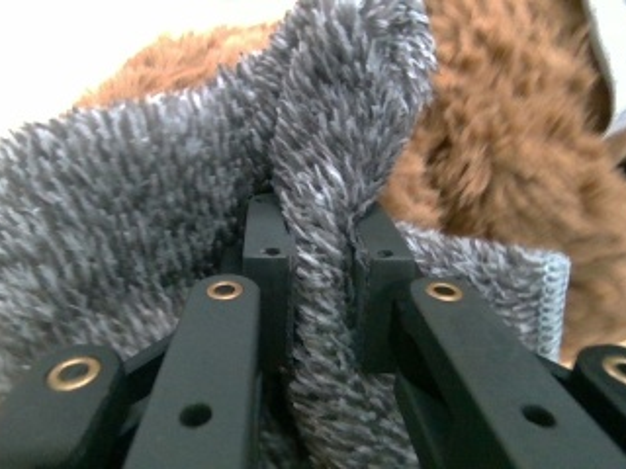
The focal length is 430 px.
Prompt: Looking at this photo, is the point at (458, 264) or the point at (134, 36) farther from where the picture was taken? Return JSON.
Response: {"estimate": "point at (134, 36)"}

Prompt: Looking at this photo, is the point at (114, 323) or the point at (214, 288) farther from where the picture was taken? Return JSON.
Response: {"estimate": "point at (114, 323)"}

Prompt: Looking at this photo, is the point at (151, 282) or the point at (423, 411) farther from where the picture was taken? Return JSON.
Response: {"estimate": "point at (151, 282)"}

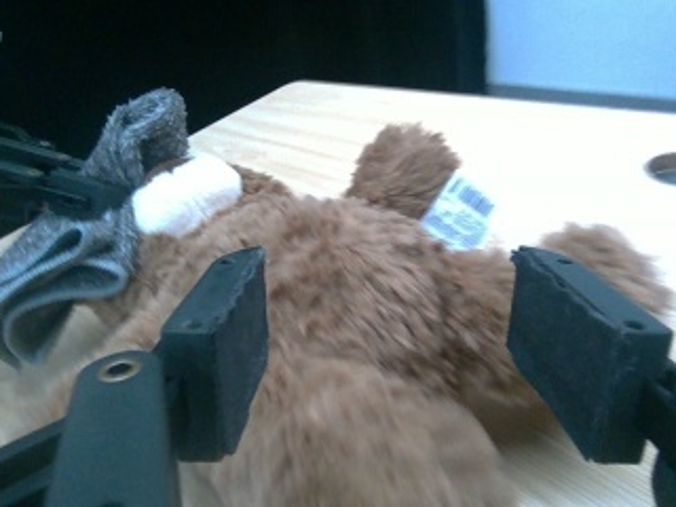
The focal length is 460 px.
Prompt: Looking at this photo, is the point at (508, 66) or the point at (7, 199) farther from where the picture was taken? Return JSON.
Response: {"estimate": "point at (508, 66)"}

Prompt: Looking at this photo, is the point at (501, 157) or the point at (630, 89) farther from where the picture was taken? Return JSON.
Response: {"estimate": "point at (630, 89)"}

Prompt: Looking at this photo, is the point at (115, 379) or the point at (389, 94) farther from where the picture was taken? Return JSON.
Response: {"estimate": "point at (389, 94)"}

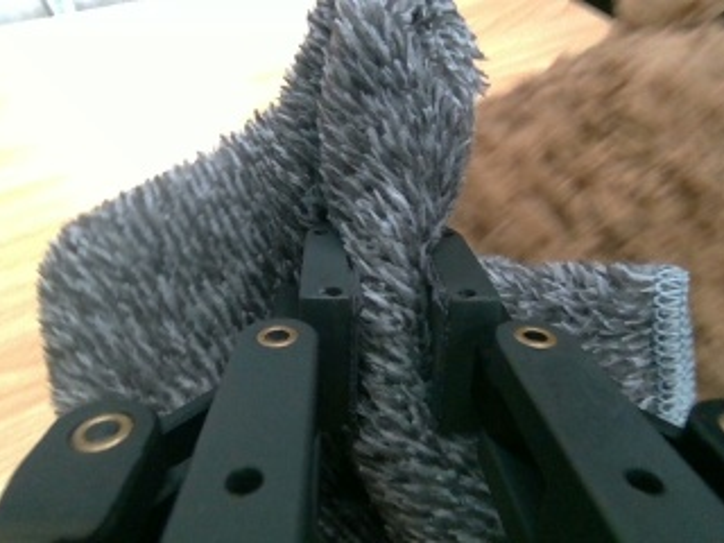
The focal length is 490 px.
Prompt: Looking at this photo, is the point at (277, 234) or the point at (419, 503) farther from where the picture was taken? Return JSON.
Response: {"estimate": "point at (277, 234)"}

Prompt: Looking at this photo, is the point at (116, 261) or the point at (44, 57) farther from where the picture was taken? Return JSON.
Response: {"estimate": "point at (44, 57)"}

Prompt: Looking at this photo, is the point at (573, 345) or the point at (587, 313) farther from where the picture was taken? Return JSON.
Response: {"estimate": "point at (587, 313)"}

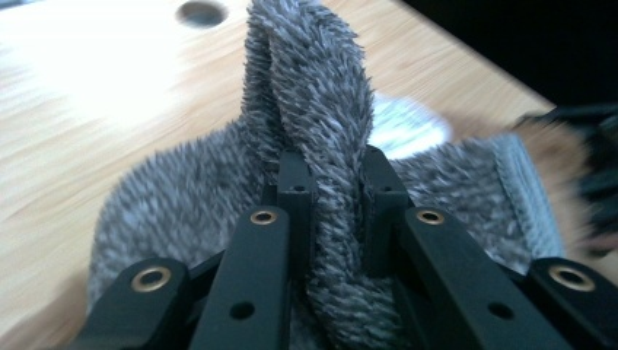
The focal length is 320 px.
Prompt: Looking at this photo, is the point at (105, 85) or the point at (290, 120) farther from where the picture was taken? Return JSON.
Response: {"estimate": "point at (105, 85)"}

Prompt: Looking at this photo, is the point at (193, 92) or the point at (300, 94) farther from where the picture was taken? Return JSON.
Response: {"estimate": "point at (193, 92)"}

Prompt: Looking at this photo, is the point at (384, 228) or the point at (228, 35) farther from where the picture was taken? Return JSON.
Response: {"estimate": "point at (228, 35)"}

